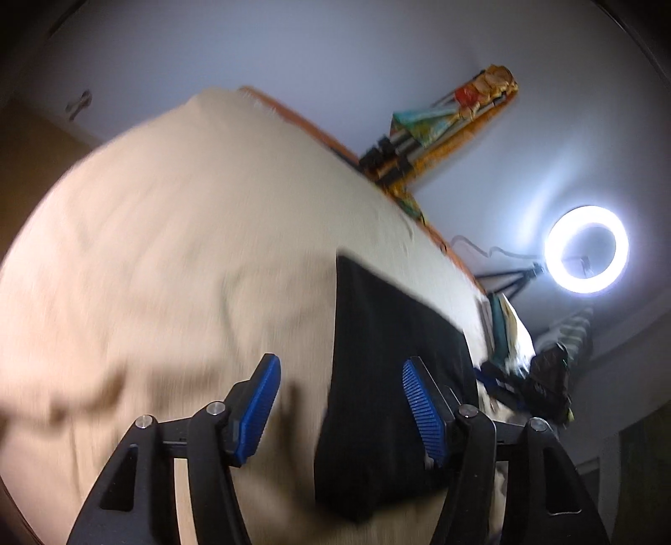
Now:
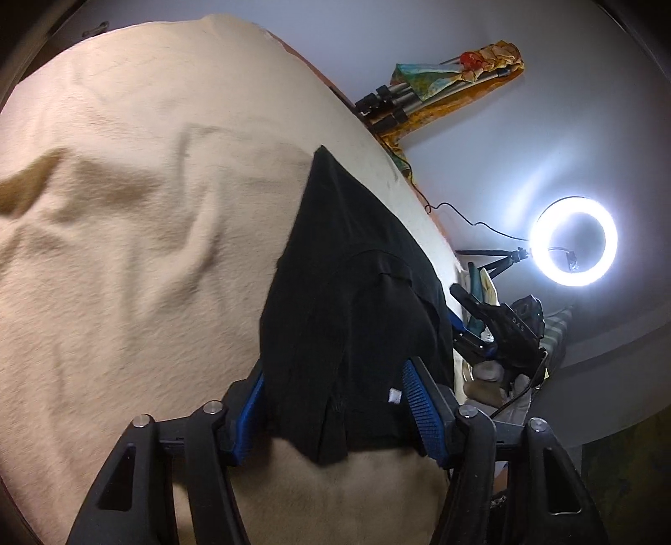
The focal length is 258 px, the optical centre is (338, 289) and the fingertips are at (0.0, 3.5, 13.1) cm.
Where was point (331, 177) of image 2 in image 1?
[357, 288]
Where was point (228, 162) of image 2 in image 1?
[267, 306]
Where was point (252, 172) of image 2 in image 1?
[289, 307]
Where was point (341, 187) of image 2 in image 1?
[366, 294]
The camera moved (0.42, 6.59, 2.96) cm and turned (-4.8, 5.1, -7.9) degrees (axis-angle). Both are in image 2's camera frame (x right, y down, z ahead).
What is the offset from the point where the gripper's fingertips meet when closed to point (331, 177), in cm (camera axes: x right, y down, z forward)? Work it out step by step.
In image 1: (357, 288)
Lens distortion: too large to triangulate
Estimated depth ~ 19.2 cm
Right of the camera ~ -0.5 cm
Down from the camera ~ -8.9 cm
From the fingertips = (right, down, depth) - fingertips = (-0.5, -8.9, 19.2) - (0.0, 3.5, 13.1) = (-0.5, -12.4, 6.1) cm
Would closing now pinch that exact spot? no
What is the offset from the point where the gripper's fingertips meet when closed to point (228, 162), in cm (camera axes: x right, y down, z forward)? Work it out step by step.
In image 1: (267, 306)
Lens distortion: too large to triangulate
Estimated depth ~ 12.9 cm
Right of the camera ~ -6.5 cm
Down from the camera ~ -7.5 cm
From the fingertips = (right, down, depth) - fingertips = (-6.5, -7.5, 12.9) - (0.0, 3.5, 13.1) = (-6.5, -11.0, -0.2) cm
Would closing now pinch that exact spot? no
